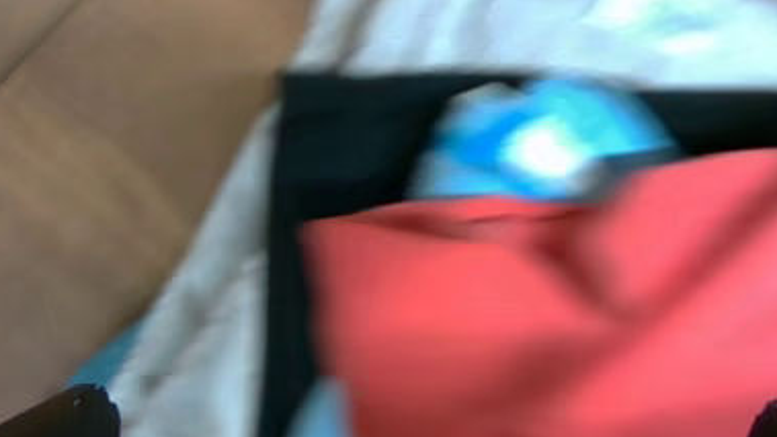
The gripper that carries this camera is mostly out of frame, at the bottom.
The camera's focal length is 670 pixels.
The fabric located at x=650, y=300 has a depth from the camera of 16.3 cm.
To reach the fabric located at x=650, y=300, the hand has to go right.
